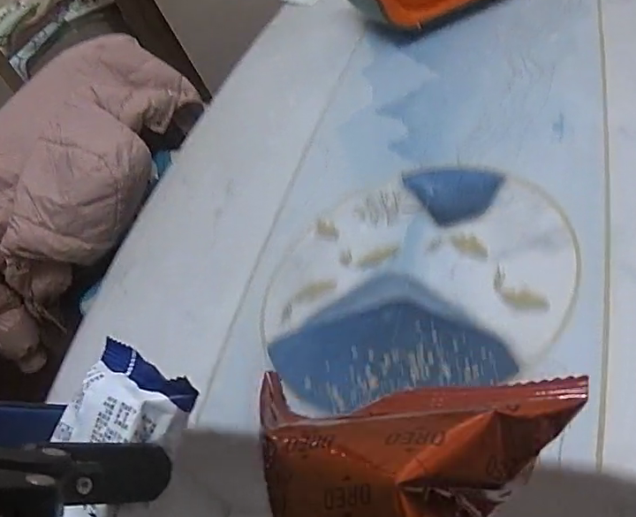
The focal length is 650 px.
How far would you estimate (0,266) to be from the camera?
3.894 feet

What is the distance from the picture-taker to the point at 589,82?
576 mm

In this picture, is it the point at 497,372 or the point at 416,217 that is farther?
the point at 416,217

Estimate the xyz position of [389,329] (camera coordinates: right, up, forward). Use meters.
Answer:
(0.051, -0.050, 0.468)

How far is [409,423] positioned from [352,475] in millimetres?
14

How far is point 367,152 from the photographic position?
62.7 cm

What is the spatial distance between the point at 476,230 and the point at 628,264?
0.403ft

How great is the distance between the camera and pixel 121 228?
46.51 inches

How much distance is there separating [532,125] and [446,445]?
1.660 ft

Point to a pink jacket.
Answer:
(60,181)

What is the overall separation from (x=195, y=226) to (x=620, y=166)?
1.322ft

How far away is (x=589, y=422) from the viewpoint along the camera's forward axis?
35.7 cm

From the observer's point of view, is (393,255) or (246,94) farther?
(246,94)

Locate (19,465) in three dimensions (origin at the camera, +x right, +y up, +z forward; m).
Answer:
(-0.080, -0.050, 0.154)

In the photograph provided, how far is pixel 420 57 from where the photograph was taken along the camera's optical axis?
715 mm

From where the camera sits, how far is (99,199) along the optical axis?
3.639 feet

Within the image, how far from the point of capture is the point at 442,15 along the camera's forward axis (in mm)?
739

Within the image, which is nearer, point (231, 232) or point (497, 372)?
point (497, 372)
